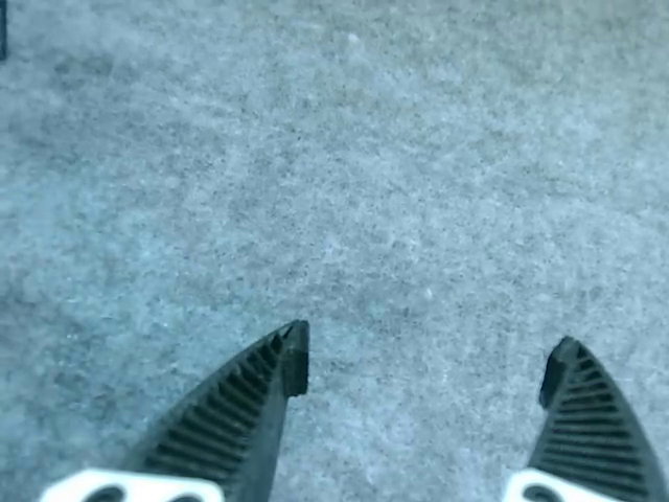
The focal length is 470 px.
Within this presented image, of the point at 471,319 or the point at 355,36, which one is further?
the point at 355,36

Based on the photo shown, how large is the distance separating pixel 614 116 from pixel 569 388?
0.528 ft

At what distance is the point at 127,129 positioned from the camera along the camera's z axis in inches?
6.75

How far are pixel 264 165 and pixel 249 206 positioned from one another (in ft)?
0.058

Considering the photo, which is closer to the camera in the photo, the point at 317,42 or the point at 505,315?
the point at 505,315

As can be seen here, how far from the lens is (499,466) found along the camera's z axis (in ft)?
0.497

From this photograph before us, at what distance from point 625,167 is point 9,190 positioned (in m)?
0.235

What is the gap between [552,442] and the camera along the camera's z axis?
0.083 meters

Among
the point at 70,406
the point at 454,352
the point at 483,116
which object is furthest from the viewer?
the point at 483,116

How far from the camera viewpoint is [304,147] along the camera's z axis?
17.9 cm

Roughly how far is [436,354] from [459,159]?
7.8 cm

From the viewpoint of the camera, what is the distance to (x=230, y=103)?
0.182 metres

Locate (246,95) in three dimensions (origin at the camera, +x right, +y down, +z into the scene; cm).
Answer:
(-3.9, -6.1, 18.4)

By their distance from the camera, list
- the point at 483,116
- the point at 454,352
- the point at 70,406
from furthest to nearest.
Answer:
the point at 483,116, the point at 454,352, the point at 70,406

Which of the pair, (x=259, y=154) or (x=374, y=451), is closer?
(x=374, y=451)

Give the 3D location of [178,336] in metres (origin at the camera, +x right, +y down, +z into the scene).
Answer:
(-0.053, 0.027, 0.149)

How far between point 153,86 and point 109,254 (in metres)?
0.068

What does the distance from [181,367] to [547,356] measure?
12.3 cm

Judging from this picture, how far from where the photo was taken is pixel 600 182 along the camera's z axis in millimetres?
195

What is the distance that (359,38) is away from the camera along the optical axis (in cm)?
20.1

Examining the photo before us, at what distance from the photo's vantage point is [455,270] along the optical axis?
17.0 centimetres

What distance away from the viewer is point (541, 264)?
177 mm

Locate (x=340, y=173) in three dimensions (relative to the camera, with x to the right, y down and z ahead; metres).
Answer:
(-0.002, -0.030, 0.177)
